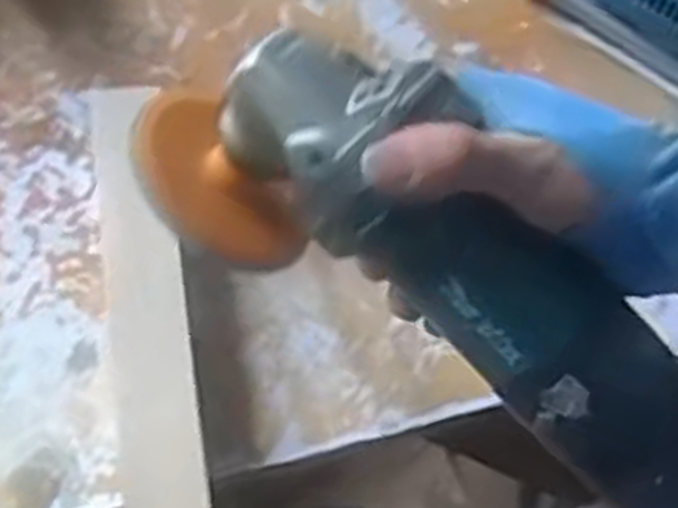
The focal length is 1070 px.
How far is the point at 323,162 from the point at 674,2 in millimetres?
352

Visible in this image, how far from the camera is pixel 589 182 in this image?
0.400m

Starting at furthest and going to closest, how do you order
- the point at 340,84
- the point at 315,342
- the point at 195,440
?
the point at 315,342 → the point at 195,440 → the point at 340,84

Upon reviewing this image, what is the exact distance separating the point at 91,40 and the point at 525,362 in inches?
15.56

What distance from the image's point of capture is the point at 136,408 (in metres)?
0.496

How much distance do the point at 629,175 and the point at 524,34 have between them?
352 millimetres

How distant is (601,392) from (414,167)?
0.121 m

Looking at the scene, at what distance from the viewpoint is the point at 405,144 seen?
15.54 inches

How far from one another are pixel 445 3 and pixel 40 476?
41.5 centimetres

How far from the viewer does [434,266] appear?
1.406 ft

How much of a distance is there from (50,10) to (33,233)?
0.582 ft

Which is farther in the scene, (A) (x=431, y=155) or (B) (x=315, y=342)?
(B) (x=315, y=342)

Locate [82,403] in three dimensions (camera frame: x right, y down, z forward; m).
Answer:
(-0.135, 0.079, 0.548)

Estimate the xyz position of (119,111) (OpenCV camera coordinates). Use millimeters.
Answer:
(-124, -80, 602)

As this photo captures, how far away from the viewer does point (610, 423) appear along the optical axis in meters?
0.429

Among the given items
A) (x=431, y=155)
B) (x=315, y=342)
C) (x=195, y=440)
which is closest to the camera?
(x=431, y=155)

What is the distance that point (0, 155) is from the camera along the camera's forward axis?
0.635 m

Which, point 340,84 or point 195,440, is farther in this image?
point 195,440

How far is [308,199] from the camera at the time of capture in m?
0.424

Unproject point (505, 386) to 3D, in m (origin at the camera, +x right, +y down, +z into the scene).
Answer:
(0.068, 0.055, 0.446)

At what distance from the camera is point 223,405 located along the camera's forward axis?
555mm

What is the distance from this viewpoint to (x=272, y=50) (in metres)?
0.429
